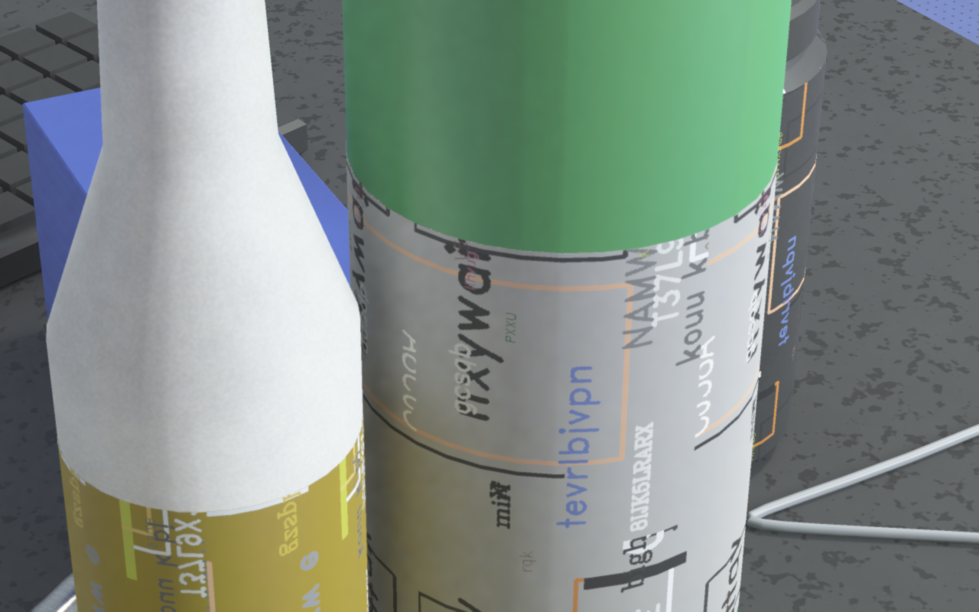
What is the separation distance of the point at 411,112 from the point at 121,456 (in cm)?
8.4

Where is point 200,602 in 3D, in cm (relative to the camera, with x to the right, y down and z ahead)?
(-5.6, 5.7, 43.1)

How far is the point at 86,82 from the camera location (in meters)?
0.782

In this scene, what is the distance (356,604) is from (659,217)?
0.104 metres

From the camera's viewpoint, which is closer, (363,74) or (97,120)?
(363,74)

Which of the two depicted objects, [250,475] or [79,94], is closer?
[250,475]

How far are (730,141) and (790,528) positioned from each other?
0.657 ft

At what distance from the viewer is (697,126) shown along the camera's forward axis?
16.32 inches

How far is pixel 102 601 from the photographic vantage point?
0.441 metres

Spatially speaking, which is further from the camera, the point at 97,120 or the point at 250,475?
the point at 97,120

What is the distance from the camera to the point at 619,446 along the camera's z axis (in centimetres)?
44.7

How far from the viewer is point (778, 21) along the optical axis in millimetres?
423

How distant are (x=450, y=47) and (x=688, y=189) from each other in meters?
0.054

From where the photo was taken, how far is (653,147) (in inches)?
16.23

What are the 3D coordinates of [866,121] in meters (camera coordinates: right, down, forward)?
(0.134, -0.066, 0.799)

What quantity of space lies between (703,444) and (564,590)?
0.138ft

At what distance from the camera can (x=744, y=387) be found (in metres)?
0.466

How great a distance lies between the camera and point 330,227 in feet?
1.907

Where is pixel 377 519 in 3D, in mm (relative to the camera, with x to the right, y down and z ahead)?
(-24, 46, 483)

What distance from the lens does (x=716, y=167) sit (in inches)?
16.65

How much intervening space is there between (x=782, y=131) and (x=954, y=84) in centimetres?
28.2
